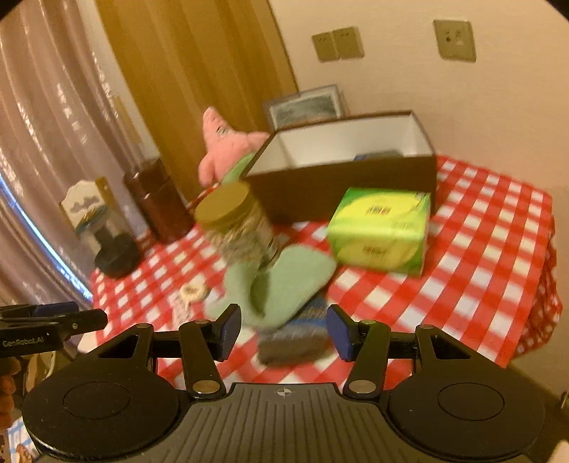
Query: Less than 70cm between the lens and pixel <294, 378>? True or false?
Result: true
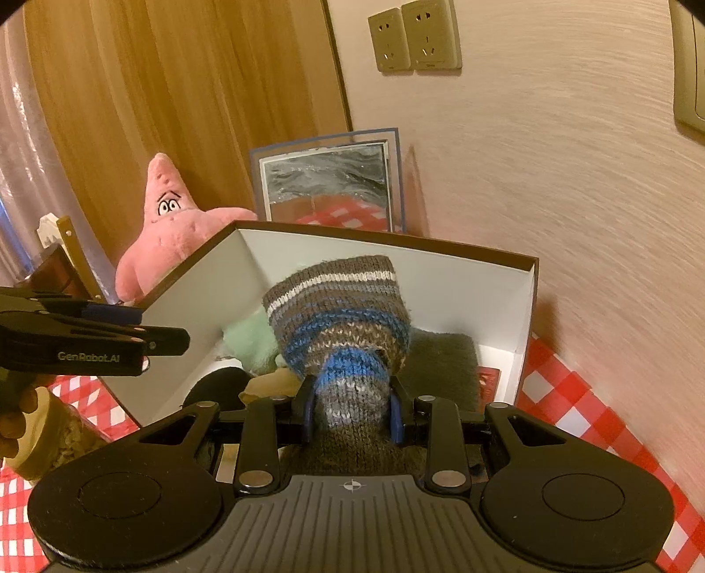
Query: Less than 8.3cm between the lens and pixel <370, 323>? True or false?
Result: false
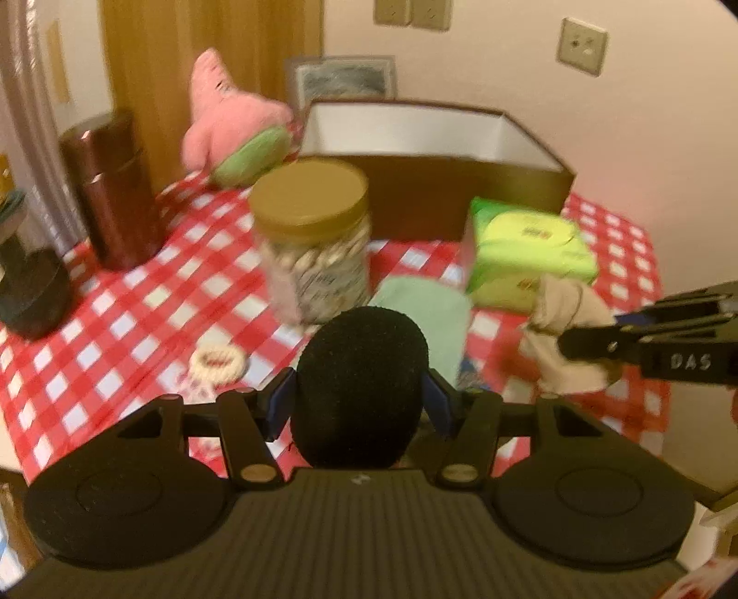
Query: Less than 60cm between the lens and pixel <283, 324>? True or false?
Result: true
